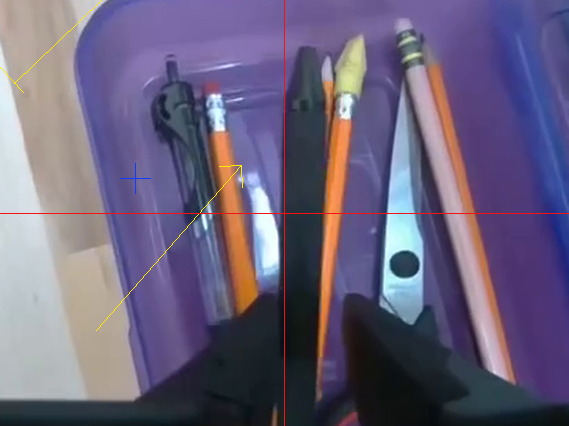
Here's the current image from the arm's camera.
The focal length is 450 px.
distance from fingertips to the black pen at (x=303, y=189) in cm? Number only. 2.9
